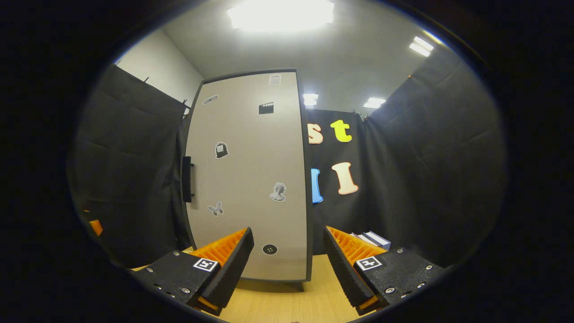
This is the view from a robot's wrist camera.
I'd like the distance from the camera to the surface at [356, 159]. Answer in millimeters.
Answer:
The surface at [356, 159] lies at roughly 1142 millimeters from the camera.
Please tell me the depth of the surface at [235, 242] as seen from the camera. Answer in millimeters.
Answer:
The surface at [235, 242] appears at a camera distance of 117 millimeters.
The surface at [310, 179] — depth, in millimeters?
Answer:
The z-distance from the camera to the surface at [310, 179] is 357 millimeters.
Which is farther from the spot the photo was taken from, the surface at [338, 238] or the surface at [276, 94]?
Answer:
From the camera's viewpoint, the farther of the surface at [338, 238] and the surface at [276, 94] is the surface at [276, 94].
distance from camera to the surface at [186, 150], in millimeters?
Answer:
The surface at [186, 150] has a depth from the camera of 380 millimeters.
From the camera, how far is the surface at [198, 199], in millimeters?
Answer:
The camera is separated from the surface at [198, 199] by 357 millimeters.
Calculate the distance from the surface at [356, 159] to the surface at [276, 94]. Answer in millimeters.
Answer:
The straight-line distance between the surface at [356, 159] and the surface at [276, 94] is 996 millimeters.
